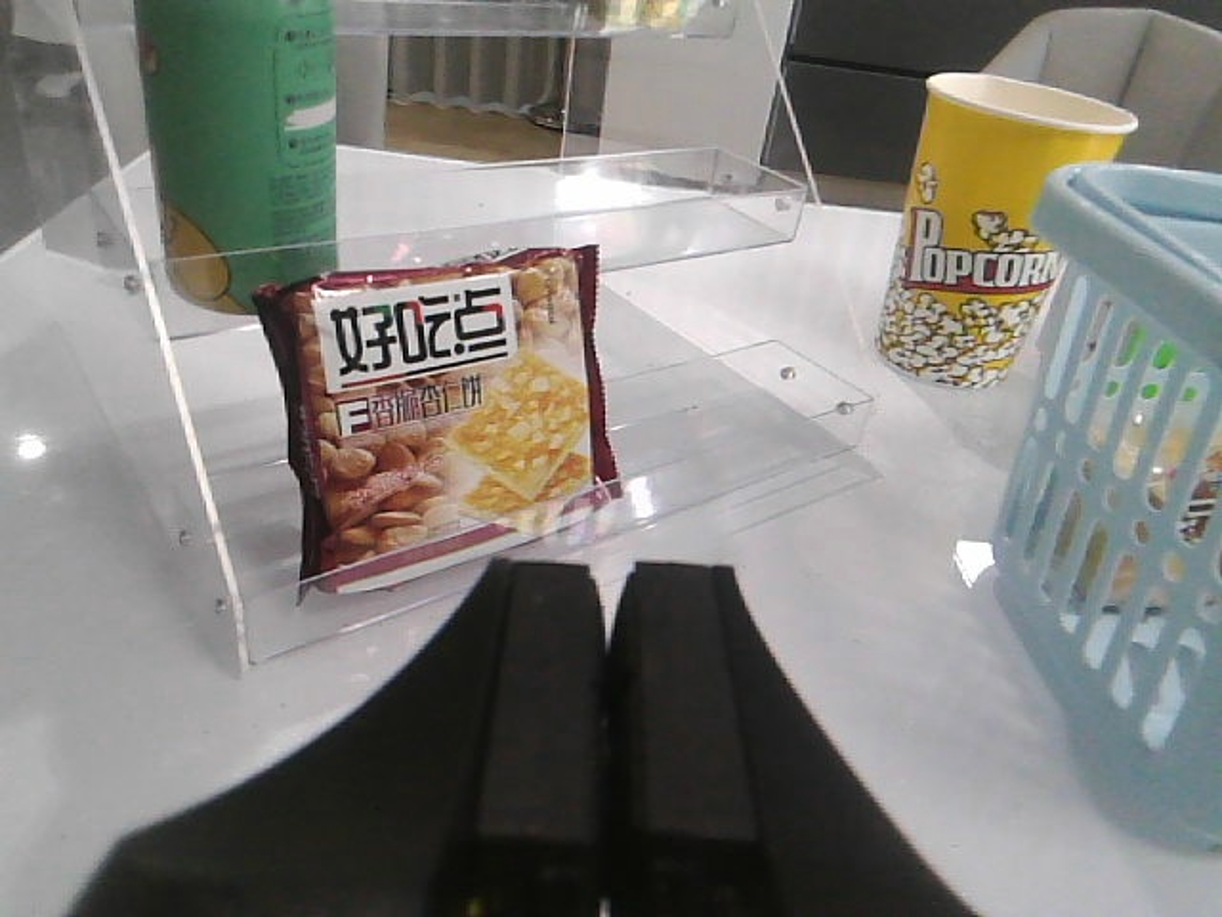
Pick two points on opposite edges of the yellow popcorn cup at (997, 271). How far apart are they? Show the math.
Actual size ≈ 19.6 cm
Edges: (974, 389), (1035, 85)
Apparent size = √((1035 - 974)² + (389 - 85)²) = 310 px
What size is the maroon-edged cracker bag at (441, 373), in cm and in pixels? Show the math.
Actual size ≈ 12.0 cm
Edges: (424, 267), (472, 556)
Apparent size = √((472 - 424)² + (556 - 267)²) = 293 px
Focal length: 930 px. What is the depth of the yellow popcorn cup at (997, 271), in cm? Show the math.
Depth = focal length · actual size / apparent size = 930 · 19.6 / 310 = 58.8 cm
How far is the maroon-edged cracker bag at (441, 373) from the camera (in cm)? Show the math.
Depth = focal length · actual size / apparent size = 930 · 12.0 / 293 = 38.1 cm
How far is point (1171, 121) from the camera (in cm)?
146.4
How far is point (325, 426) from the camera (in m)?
0.341
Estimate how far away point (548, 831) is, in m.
0.070
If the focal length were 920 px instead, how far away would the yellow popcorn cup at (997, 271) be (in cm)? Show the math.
Depth = focal length · actual size / apparent size = 920 · 19.6 / 310 = 58.2 cm
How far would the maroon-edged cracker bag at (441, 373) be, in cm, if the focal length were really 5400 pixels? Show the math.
Depth = focal length · actual size / apparent size = 5400 · 12.0 / 293 = 221.2 cm
